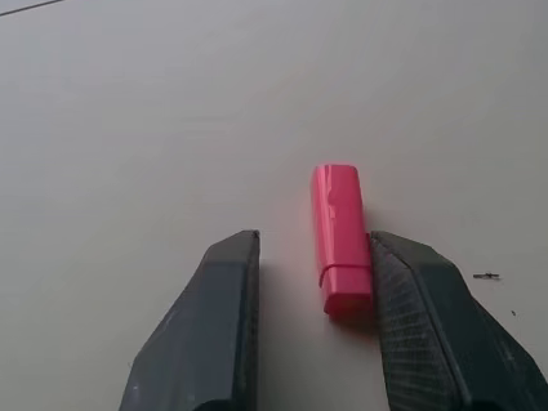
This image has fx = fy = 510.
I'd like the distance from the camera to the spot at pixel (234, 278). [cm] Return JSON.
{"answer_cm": 7.4}

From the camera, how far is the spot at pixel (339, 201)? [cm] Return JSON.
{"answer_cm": 10.3}

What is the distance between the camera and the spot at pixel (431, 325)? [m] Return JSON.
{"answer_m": 0.066}

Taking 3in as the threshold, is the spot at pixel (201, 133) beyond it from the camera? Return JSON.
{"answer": true}

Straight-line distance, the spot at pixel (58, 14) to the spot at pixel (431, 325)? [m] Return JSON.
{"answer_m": 0.151}

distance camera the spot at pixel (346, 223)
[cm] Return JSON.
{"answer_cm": 10.0}

